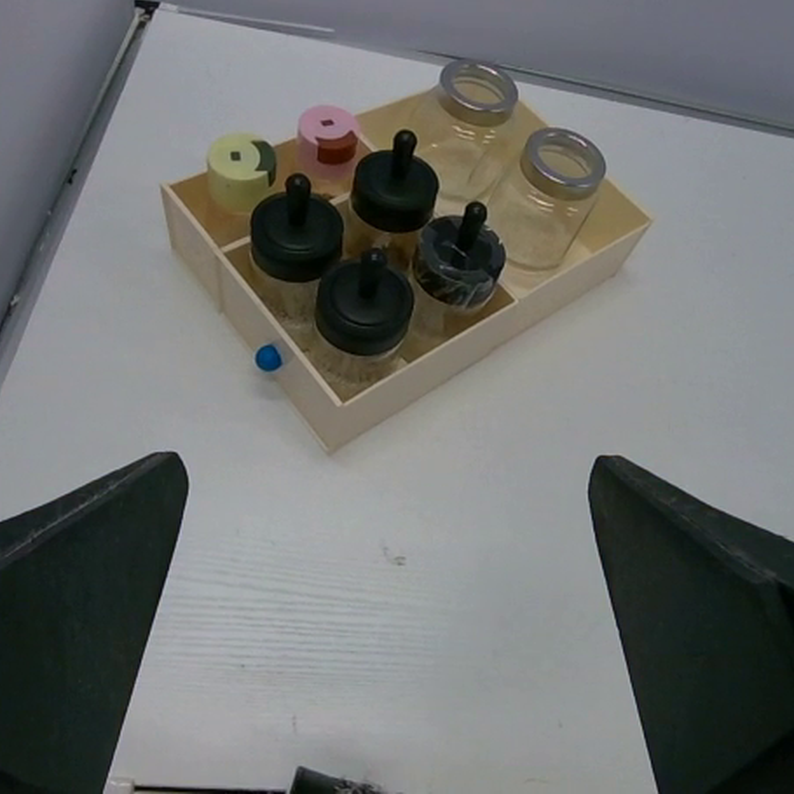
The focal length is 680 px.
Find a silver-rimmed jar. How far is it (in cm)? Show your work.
Pixel: (547, 192)
Opposite edges: (509, 260), (578, 135)
Size in pixels = √((578 − 509)² + (260 − 135)²) = 143 px
Actual size ≈ 11.4 cm
Distance from the camera = focal length × actual size ÷ size in pixels = 680 × 11.4 ÷ 143 = 54.2 cm
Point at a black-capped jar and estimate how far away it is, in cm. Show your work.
Pixel: (395, 187)
Opposite edges: (353, 186), (434, 207)
Size in pixels = √((434 − 353)² + (207 − 186)²) = 84 px
Actual size ≈ 5.8 cm
Distance from the camera = focal length × actual size ÷ size in pixels = 680 × 5.8 ÷ 84 = 47.0 cm
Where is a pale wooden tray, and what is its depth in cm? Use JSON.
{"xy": [527, 297], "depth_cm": 51.3}
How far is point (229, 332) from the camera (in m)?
0.526
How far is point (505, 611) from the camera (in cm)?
45.4
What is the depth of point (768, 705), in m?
0.073
